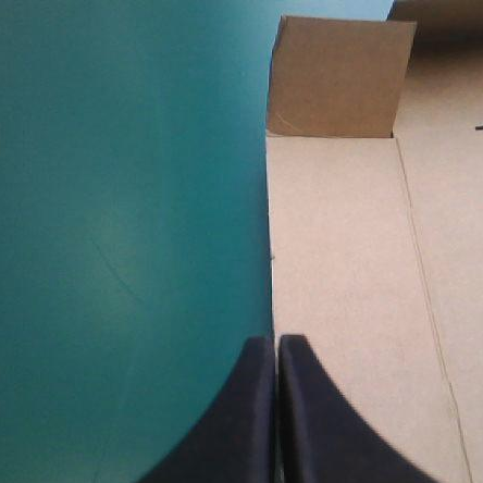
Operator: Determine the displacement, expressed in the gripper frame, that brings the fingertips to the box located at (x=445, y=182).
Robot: 12.5 cm to the right, 2.9 cm down and 27.1 cm forward
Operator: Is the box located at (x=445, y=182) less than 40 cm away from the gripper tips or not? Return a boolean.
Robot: true
